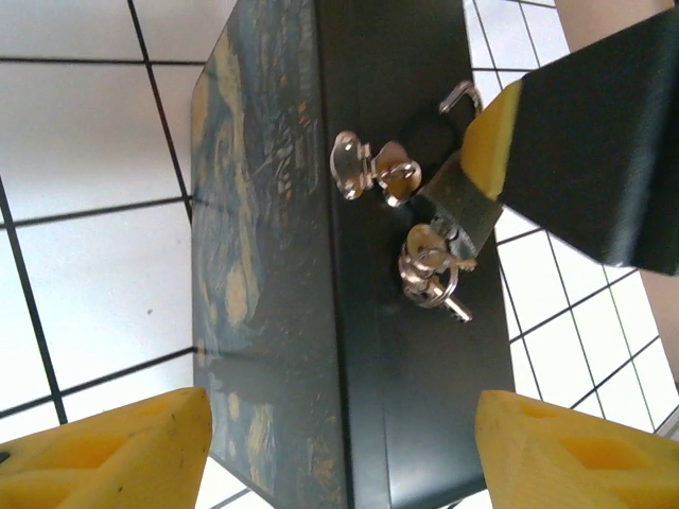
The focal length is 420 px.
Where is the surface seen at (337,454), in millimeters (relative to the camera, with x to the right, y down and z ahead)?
(0, 59, 125)

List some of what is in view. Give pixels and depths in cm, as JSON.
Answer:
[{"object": "small padlock", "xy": [463, 208], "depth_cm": 15.0}]

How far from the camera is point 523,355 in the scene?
438 millimetres

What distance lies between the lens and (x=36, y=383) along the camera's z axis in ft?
0.752

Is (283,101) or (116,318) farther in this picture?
(116,318)

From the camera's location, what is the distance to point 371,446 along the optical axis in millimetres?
127

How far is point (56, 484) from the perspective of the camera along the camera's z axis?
0.058 meters

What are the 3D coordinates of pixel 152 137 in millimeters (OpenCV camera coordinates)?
(-126, -82, 285)

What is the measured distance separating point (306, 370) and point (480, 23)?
1.700 feet

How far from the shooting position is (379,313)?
0.137m

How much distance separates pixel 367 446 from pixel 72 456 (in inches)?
3.22

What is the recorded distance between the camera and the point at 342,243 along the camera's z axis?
13.4 cm

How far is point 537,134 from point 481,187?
0.077 feet

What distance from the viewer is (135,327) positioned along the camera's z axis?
0.259m

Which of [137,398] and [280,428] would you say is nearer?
[280,428]

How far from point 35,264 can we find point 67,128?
0.285 feet

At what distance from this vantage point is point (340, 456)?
124mm
